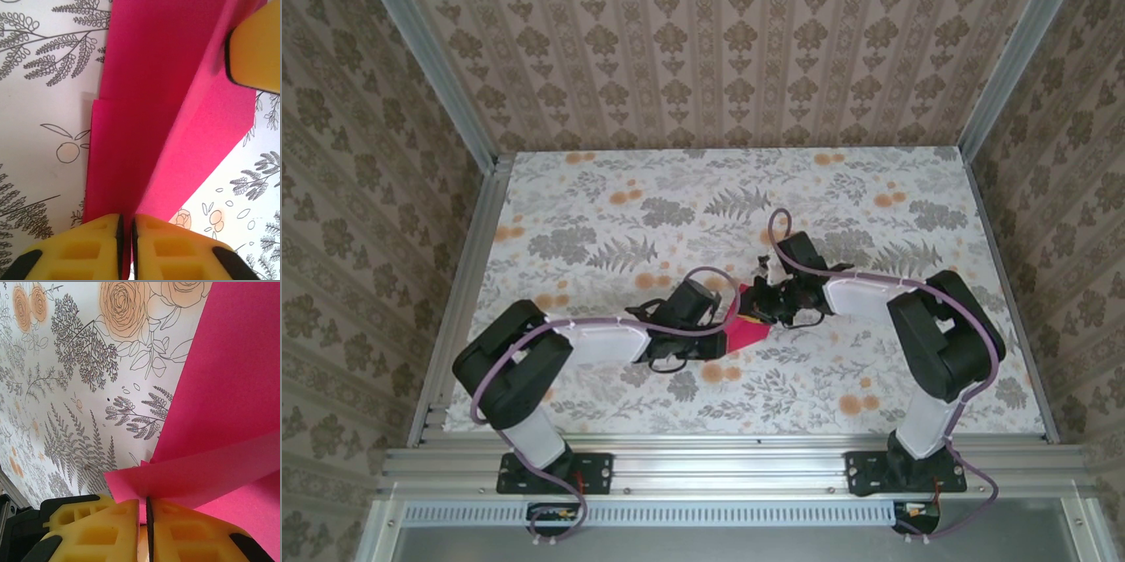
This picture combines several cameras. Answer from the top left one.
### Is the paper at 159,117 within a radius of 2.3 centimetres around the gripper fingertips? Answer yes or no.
No

